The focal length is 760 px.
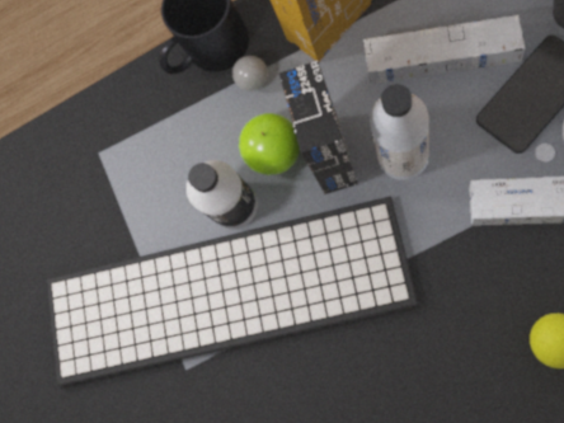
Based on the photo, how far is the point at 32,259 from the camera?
97.2 cm

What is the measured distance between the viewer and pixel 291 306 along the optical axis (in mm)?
882

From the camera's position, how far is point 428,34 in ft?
2.938

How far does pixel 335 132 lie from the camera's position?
0.746 meters

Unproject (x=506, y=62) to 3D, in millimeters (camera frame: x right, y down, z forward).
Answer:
(272, -180, 906)

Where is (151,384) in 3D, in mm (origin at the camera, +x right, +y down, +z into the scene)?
(-152, 202, 909)

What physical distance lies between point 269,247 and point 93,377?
0.843 ft

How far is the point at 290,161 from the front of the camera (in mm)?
892

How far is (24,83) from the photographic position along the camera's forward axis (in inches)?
82.98

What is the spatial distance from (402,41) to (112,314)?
1.559 ft

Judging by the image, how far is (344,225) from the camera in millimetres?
888

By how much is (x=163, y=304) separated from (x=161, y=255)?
0.058m

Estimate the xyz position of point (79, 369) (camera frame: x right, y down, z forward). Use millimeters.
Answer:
(-237, 184, 911)

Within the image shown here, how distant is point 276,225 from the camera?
0.907 metres

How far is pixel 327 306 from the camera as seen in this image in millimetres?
872
